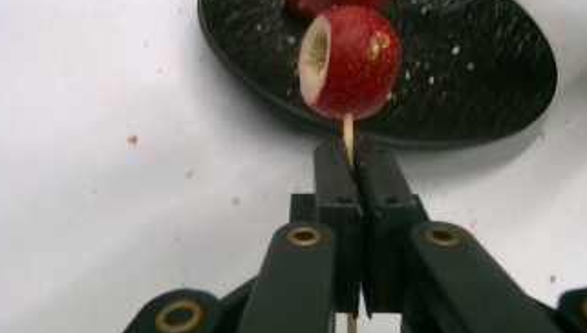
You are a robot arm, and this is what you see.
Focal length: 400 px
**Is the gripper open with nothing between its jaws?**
No, it's holding a thin stick.

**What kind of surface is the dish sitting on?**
A white surface with scattered crumbs.

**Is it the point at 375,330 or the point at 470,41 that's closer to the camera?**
The point at 375,330

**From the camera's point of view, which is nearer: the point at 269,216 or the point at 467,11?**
The point at 269,216

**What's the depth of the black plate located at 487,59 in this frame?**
9.0 inches

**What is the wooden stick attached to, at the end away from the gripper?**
The stick's end is stuck into a round red piece of food with a pale cut patch.

